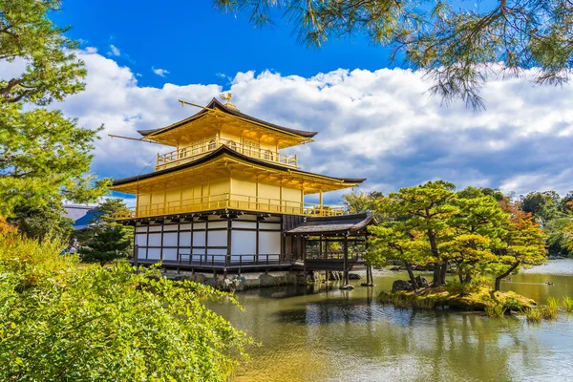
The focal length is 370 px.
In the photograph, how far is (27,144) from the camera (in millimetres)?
7609

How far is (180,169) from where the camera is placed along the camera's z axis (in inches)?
758

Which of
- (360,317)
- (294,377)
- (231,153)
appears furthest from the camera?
(231,153)

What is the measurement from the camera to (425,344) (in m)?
8.01

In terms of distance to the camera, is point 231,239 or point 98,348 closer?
point 98,348

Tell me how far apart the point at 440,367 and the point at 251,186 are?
45.9 feet

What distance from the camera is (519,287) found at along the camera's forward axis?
16969mm

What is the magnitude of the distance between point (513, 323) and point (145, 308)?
10.0 metres

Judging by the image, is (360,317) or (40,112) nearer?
(40,112)

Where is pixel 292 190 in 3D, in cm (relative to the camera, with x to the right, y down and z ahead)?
(36, -3, 2150)

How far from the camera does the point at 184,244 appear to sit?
2025 cm

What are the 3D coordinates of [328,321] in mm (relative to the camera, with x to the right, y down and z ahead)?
(1193, 3659, 10328)

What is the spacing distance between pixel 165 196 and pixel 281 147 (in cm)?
806

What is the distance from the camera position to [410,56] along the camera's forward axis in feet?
16.8

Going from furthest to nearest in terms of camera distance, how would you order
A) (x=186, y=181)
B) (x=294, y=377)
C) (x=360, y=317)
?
(x=186, y=181) > (x=360, y=317) > (x=294, y=377)

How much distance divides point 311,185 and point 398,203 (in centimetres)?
929

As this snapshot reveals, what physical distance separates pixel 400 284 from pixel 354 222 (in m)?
3.75

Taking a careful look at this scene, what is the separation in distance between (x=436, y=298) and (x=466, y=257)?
5.40ft

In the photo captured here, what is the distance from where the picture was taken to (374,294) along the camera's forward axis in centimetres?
1538

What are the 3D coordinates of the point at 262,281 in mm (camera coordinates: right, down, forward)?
(-1147, 4250, 17328)

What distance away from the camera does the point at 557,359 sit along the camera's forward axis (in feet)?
22.7

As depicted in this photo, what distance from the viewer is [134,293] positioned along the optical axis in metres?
3.31

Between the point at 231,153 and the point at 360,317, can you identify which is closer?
the point at 360,317
